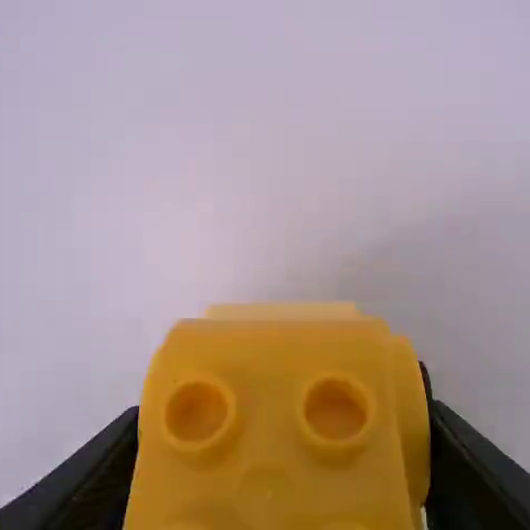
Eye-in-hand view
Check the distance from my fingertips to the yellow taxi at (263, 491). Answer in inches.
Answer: 1.4 in from the fingertips.
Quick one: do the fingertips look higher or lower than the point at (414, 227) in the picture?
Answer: In the picture, the fingertips appear lower than the point at (414, 227).
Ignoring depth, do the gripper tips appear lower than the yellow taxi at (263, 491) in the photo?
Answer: No.
